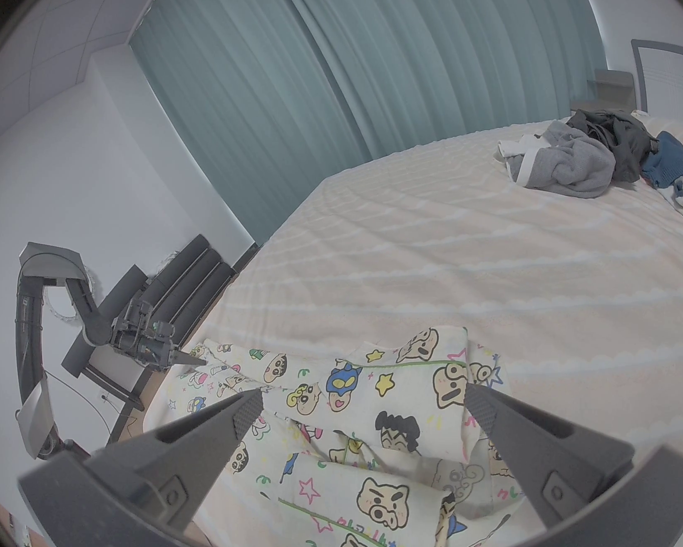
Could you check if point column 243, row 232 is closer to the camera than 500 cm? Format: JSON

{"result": true}

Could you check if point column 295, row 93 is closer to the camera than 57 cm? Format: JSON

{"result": false}

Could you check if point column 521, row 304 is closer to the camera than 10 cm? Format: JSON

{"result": false}

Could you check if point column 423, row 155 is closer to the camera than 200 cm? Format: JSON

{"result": true}

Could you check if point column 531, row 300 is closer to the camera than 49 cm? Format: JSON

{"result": true}

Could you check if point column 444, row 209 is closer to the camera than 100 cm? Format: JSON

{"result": true}

